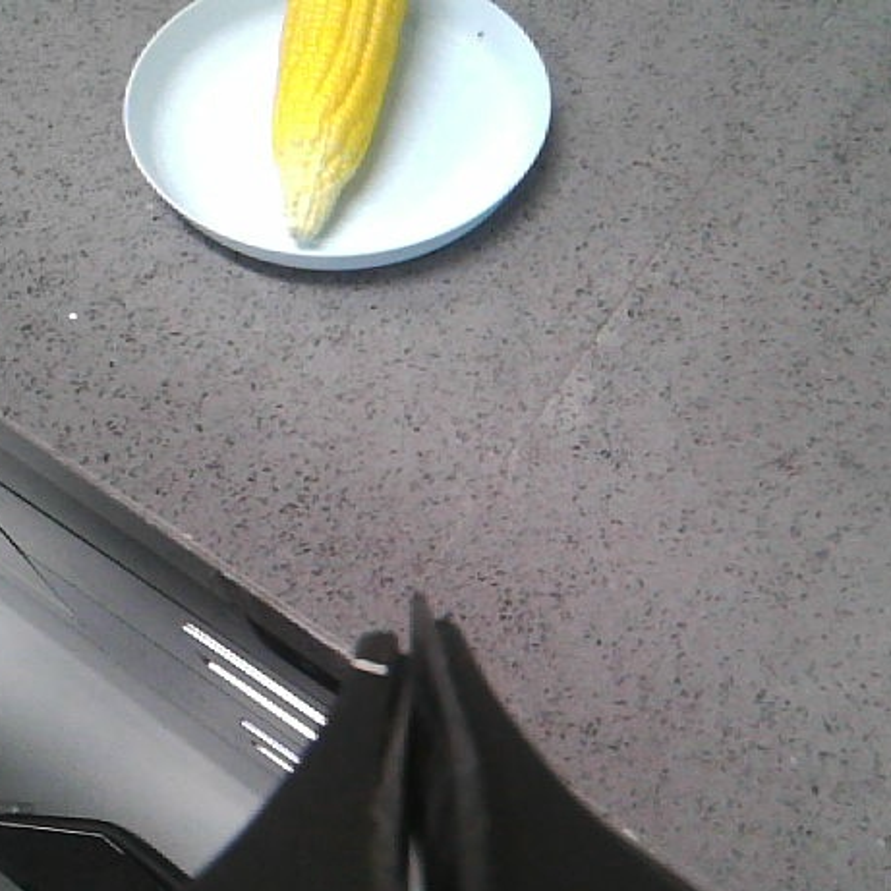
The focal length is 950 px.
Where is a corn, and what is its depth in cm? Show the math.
Position in the image: (337, 43)
Endpoints: (276, 105), (376, 126)
Size in pixels = √((376 − 276)² + (126 − 105)²) = 102 px
True size ≈ 4.2 cm
Depth = focal length × true size / size in pixels = 950 × 4.2 / 102 = 39.1 cm
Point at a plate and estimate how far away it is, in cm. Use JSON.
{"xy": [466, 111], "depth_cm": 43.5}
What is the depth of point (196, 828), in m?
1.084
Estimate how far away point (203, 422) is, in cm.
35.6
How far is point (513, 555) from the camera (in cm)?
32.9
